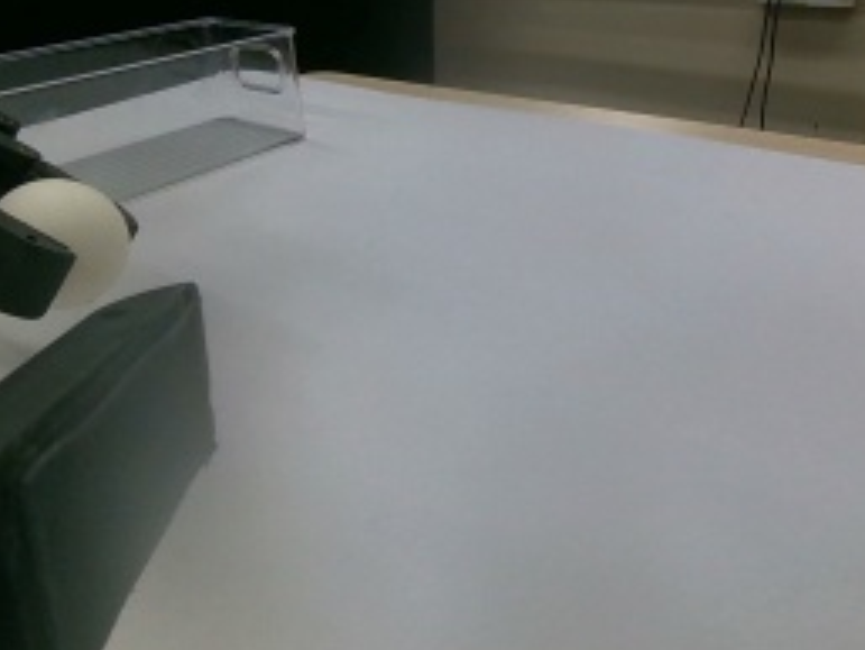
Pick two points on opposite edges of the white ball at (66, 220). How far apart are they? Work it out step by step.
Physical size ~ 3.6 cm
Edge pixels: (45, 181), (105, 290)
Size in the image = sqrt((105 - 45)**2 + (290 - 181)**2) = 124 px
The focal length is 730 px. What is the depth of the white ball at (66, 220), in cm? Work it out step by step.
Depth = focal length * physical size / size in the image = 730 * 3.6 / 124 = 21.2 cm
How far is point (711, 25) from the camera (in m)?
1.530
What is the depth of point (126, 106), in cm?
38.8
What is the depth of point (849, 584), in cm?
17.2
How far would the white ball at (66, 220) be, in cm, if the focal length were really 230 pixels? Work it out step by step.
Depth = focal length * physical size / size in the image = 230 * 3.6 / 124 = 6.7 cm
